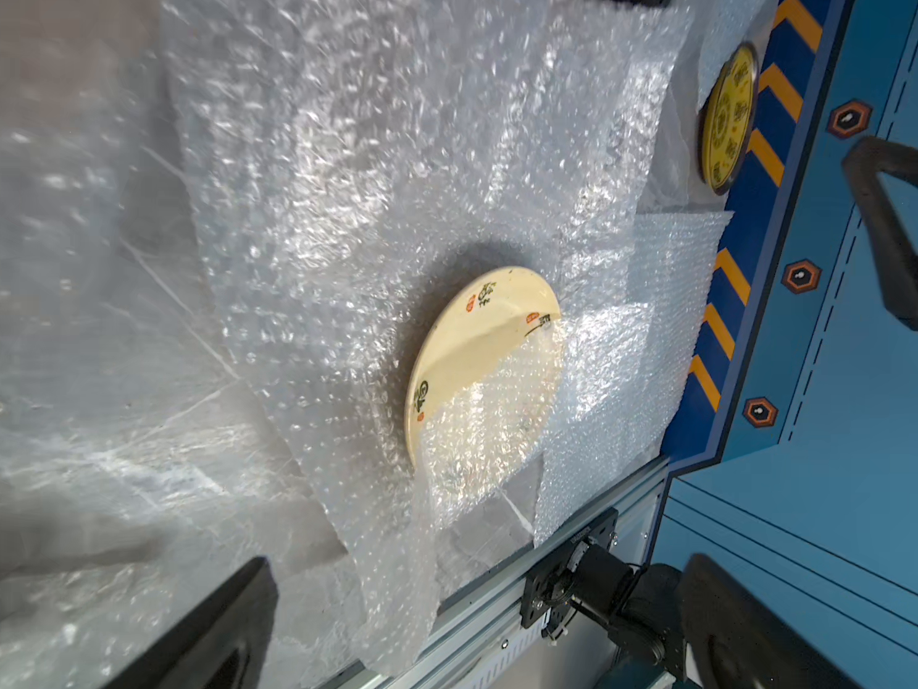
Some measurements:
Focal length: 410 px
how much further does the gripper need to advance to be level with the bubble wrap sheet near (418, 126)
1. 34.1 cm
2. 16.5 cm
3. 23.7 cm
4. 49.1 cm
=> 2. 16.5 cm
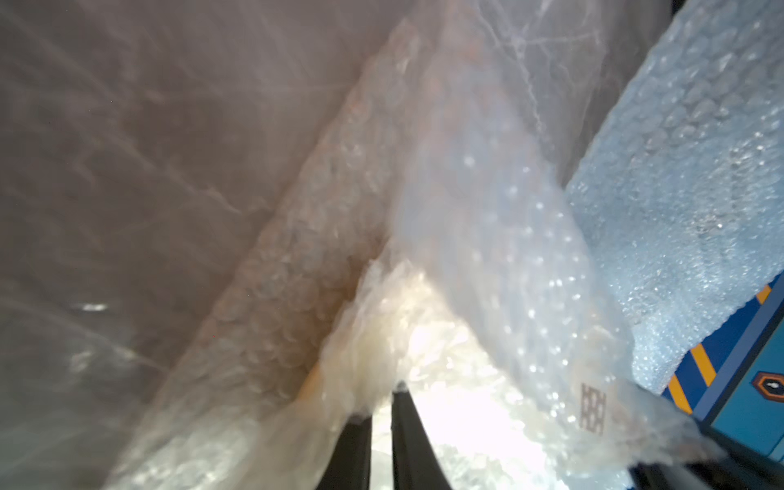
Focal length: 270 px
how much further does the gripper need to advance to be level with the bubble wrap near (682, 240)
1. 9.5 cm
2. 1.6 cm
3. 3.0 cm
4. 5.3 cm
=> 1. 9.5 cm
